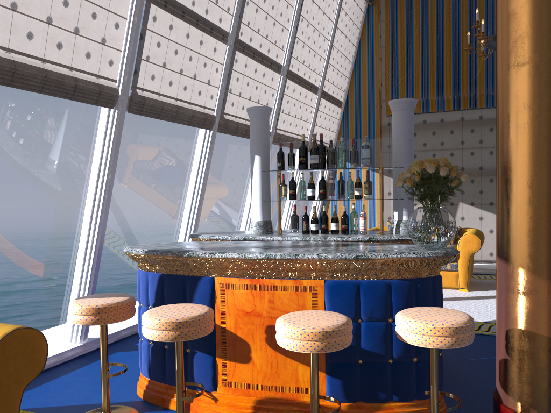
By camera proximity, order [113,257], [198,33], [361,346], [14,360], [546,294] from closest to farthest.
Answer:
[14,360]
[546,294]
[361,346]
[198,33]
[113,257]

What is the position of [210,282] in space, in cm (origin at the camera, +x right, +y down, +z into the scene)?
(-48, 45, 302)

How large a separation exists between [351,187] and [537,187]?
64.2 inches

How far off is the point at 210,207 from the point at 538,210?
26.3 meters

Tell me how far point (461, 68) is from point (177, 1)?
5.81 metres

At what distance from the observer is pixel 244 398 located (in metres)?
2.98

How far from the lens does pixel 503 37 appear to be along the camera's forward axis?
107 inches

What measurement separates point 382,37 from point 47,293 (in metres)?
20.7

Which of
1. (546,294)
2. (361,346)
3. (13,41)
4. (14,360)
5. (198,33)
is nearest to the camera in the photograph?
(14,360)

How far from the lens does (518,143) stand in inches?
104

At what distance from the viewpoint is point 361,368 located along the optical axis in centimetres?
285

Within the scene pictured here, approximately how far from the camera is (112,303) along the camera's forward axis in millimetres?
2862

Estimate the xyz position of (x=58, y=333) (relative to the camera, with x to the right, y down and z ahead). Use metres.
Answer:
(-2.69, 1.44, 5.65)

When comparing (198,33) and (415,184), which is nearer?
(415,184)

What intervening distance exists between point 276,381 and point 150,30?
3.11 meters

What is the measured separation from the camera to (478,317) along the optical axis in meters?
5.34

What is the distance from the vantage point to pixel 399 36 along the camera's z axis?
29.0ft

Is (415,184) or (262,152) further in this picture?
(262,152)

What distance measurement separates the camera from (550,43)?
2.53 m

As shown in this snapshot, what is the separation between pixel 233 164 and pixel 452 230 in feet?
87.4

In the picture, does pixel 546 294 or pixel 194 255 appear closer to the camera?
pixel 546 294

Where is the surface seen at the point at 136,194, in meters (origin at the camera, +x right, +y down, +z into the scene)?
(-7.91, -0.88, 25.36)

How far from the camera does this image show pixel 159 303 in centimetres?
319
